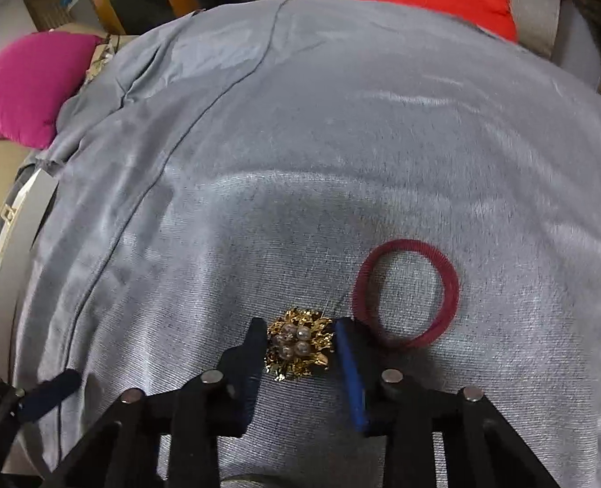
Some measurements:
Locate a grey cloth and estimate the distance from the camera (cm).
column 337, row 141, 19 centimetres
